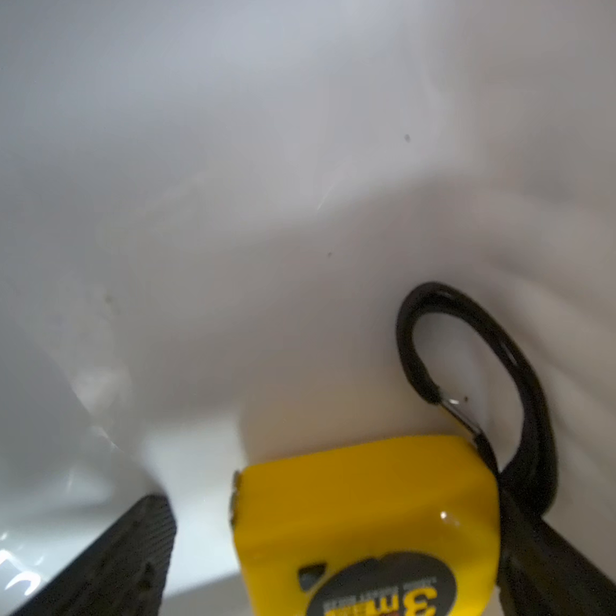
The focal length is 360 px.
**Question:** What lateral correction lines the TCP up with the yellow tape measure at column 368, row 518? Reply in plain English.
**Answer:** 8 mm to the right to line up with the yellow tape measure at column 368, row 518.

